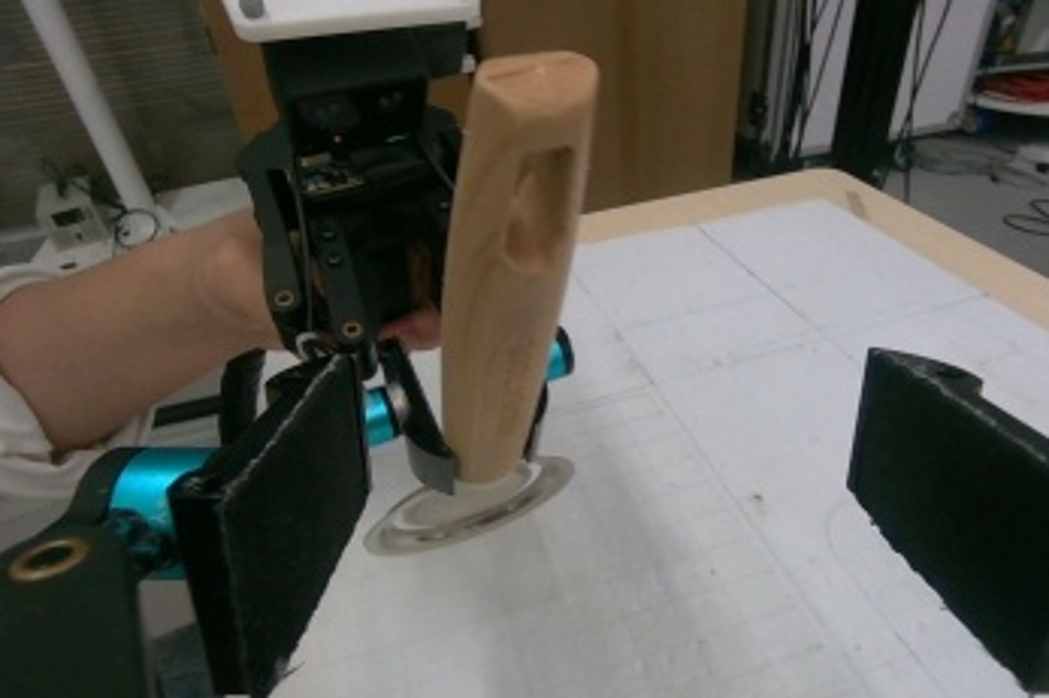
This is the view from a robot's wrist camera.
Is the width of the wooden handle at [530, 116] above 0.0079 m? Reply YES or NO. Answer: YES
Compute the depth of the wooden handle at [530, 116] in camera coordinates. Give it in m. Answer: It's roughly 0.080 m from the lens.
